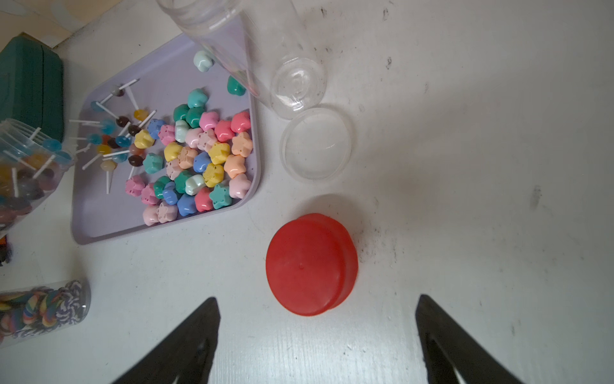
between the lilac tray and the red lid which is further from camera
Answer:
the lilac tray
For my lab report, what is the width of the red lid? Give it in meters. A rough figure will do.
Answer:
~0.07m
